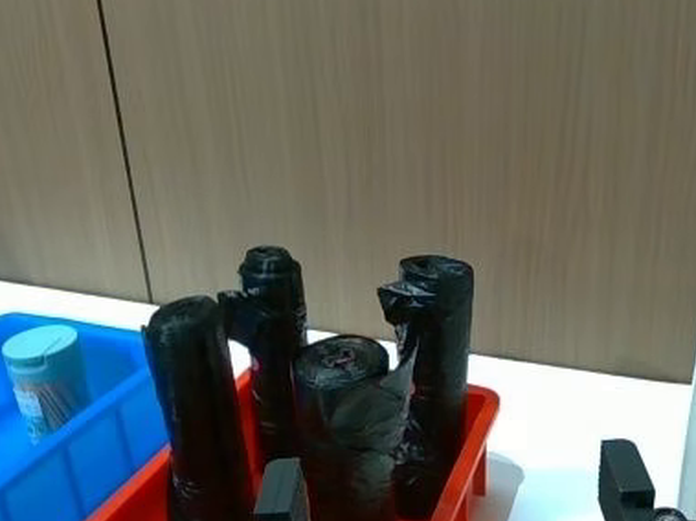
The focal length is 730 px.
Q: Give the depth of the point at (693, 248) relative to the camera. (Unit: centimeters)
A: 53.9
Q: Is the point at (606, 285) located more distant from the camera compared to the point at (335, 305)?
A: No.
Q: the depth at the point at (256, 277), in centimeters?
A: 46.2
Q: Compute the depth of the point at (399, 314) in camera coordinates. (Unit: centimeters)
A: 42.7
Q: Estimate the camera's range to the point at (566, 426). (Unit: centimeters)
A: 54.7
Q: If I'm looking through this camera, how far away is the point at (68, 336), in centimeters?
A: 55.0
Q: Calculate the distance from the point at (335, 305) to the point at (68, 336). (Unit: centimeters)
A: 24.4
